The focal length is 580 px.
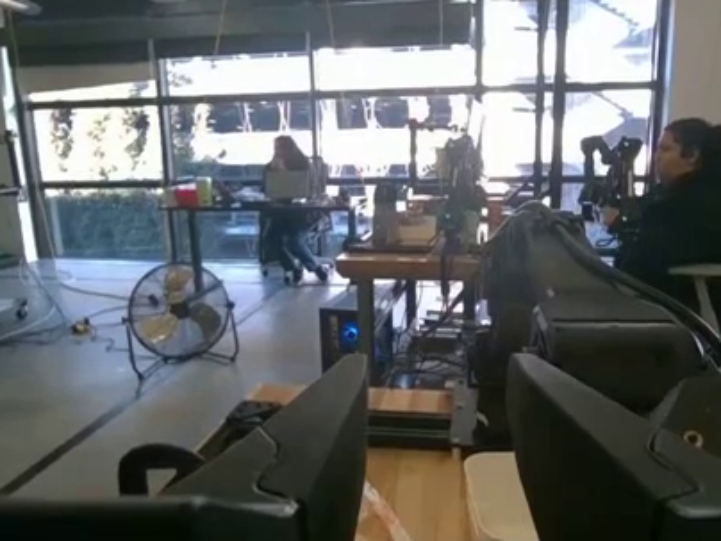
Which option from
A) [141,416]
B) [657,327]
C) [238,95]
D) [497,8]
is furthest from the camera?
[238,95]

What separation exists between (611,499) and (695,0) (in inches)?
188.77

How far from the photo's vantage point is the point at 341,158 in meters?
4.808

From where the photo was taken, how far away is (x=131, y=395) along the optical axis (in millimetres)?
3119

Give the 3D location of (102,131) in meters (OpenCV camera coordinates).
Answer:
(-2.219, -1.203, 5.105)

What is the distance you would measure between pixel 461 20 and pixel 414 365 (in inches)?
112.40

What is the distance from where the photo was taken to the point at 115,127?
5.079 m

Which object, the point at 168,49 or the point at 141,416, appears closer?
the point at 141,416

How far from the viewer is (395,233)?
2.347 m

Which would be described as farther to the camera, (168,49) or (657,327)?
(168,49)

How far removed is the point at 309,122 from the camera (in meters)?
4.788

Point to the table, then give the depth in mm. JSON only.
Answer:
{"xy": [413, 268], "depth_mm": 2041}

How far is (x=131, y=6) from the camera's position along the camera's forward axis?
486.3 centimetres

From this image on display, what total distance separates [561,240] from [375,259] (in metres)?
1.726

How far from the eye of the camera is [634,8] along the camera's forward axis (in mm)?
4187

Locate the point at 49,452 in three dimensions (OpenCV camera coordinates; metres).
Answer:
(-1.346, 0.789, 2.570)

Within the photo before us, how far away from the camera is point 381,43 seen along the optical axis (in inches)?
179.12

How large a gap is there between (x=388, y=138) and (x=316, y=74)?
2.540 ft
